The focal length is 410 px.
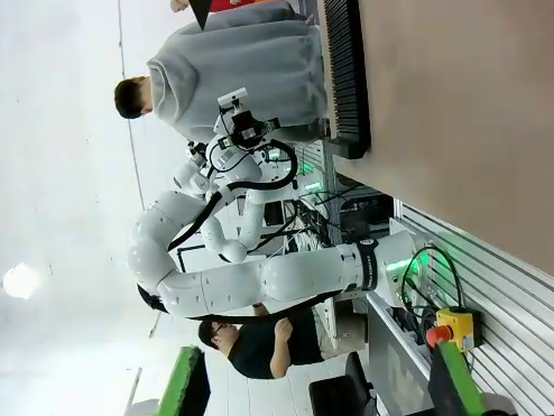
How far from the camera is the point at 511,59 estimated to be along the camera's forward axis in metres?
0.329

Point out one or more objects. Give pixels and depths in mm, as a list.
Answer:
- yellow box (453, 326): 699 mm

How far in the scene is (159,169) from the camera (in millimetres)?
5080

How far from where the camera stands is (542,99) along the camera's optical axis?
29.8cm

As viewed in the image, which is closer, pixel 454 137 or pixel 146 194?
pixel 454 137

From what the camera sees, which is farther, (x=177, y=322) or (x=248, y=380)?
(x=177, y=322)

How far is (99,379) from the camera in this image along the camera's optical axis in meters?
3.819

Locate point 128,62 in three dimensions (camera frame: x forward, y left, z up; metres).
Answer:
(4.606, 1.861, 1.835)

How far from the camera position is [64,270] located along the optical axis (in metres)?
5.139

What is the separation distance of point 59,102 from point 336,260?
4874mm

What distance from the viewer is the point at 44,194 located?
4774 millimetres

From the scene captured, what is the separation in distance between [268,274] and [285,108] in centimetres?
83.7

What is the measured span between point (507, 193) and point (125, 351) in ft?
15.502

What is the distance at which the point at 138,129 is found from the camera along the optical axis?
4866mm

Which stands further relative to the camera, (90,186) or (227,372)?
(90,186)

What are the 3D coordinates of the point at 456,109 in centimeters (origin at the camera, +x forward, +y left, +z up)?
(45.4, -21.9, 12.5)

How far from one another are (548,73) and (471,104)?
0.138m

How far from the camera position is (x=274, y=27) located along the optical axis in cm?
149.1
